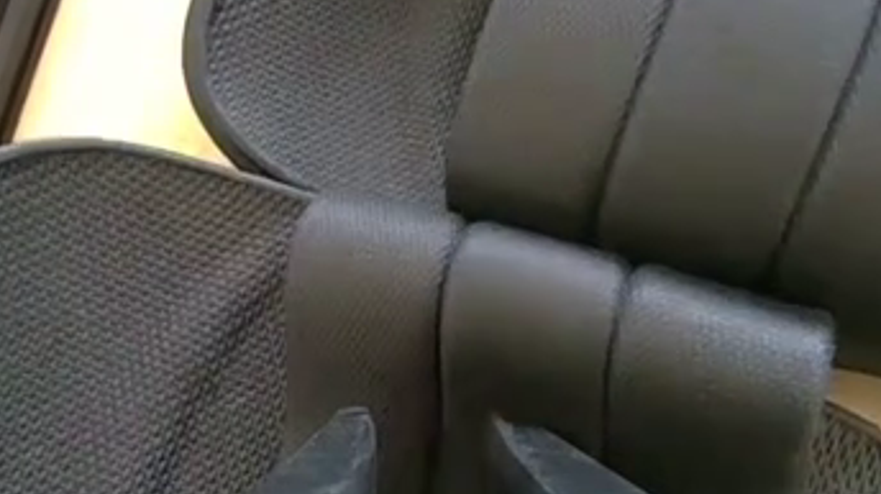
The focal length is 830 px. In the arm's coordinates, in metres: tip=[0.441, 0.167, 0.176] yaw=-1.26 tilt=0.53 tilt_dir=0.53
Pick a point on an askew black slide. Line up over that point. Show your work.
Askew black slide: at (767, 60)
Where the gripper would land: (433, 449)
Gap right in the image ≈ 0.039 m
Gap up in the image ≈ 0.044 m
Image right, in the arm's axes = (cos(yaw), sin(yaw)) = (cos(-1.26), sin(-1.26)) = (0.306, -0.952)
Image up, in the arm's axes = (-sin(yaw), cos(yaw)) = (0.952, 0.306)
Move = gap right × image right + gap up × image up = 0.039 × (0.306, -0.952) + 0.044 × (0.952, 0.306) = (0.054, -0.024) m
New position = tip + move = (0.441, 0.167) + (0.054, -0.024) = (0.495, 0.143) m
Length of the move = √(0.054² + (-0.024)²) = 0.059 m
Already lined up (within 0.02 m)? 0.059 ≥ 0.02, so no
